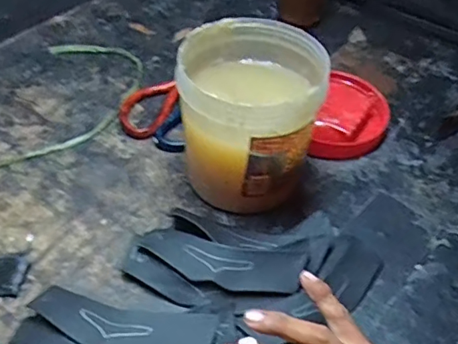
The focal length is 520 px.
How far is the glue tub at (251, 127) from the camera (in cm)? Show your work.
Opposite edges: (251, 18), (251, 213)
Actual span: about 17.2 cm
Apparent span = 213 - 18 = 195 px
Depth = focal length * actual span / apparent span = 520 * 17.2 / 195 = 45.9 cm
